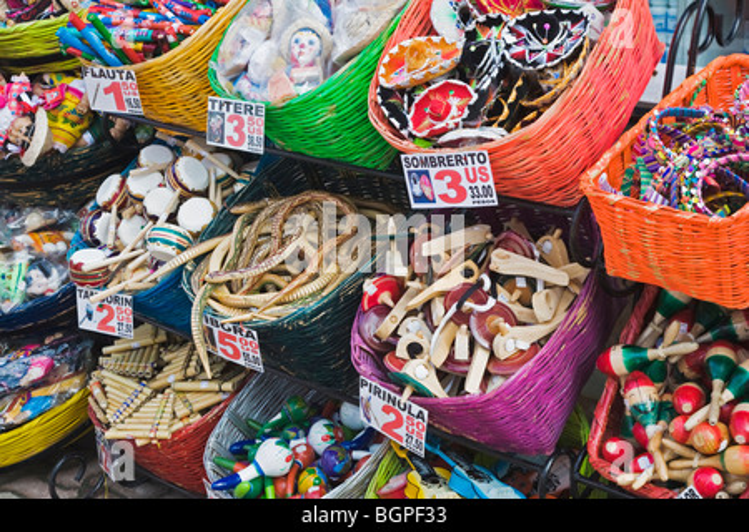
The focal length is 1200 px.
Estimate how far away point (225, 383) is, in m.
2.47
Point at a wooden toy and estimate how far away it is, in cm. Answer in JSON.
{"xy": [638, 356], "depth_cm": 183.6}
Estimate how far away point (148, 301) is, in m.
2.33
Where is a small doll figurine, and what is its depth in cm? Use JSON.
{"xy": [307, 54], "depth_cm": 205.9}
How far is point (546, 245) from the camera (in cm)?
198.5
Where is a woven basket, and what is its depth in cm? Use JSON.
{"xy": [538, 378], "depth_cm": 183.9}
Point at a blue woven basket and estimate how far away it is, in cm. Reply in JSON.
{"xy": [330, 313], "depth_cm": 208.9}
